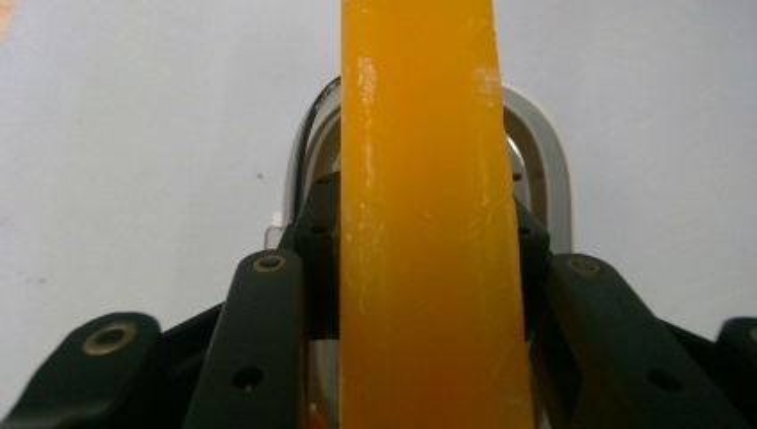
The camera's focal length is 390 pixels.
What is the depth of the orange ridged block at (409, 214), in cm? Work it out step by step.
Physical span ~ 3.3 cm
Edge pixels: (341, 214), (515, 214)
Span in the image = 515 - 341 = 174 px
Distance = focal length * physical span / span in the image = 390 * 3.3 / 174 = 7.4 cm
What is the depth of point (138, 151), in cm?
17.3
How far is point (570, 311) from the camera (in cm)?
6.7
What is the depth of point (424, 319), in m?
0.07
